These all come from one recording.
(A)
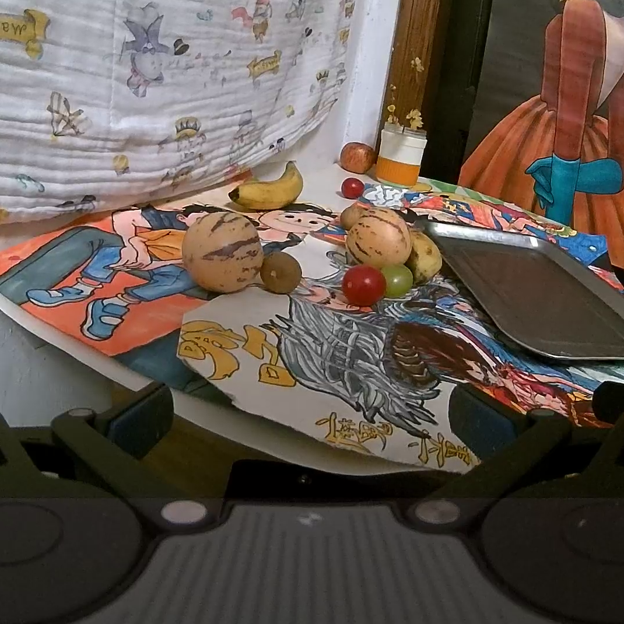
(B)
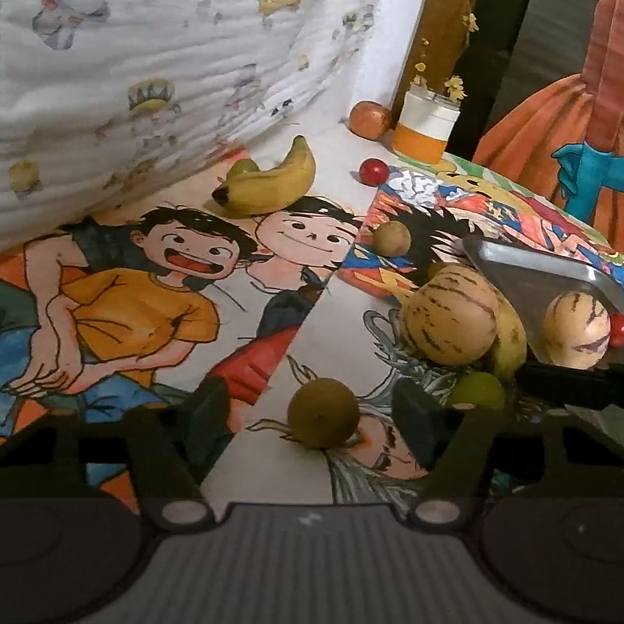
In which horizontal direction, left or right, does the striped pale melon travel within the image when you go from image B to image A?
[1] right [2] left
2
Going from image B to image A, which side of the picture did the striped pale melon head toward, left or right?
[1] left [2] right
1
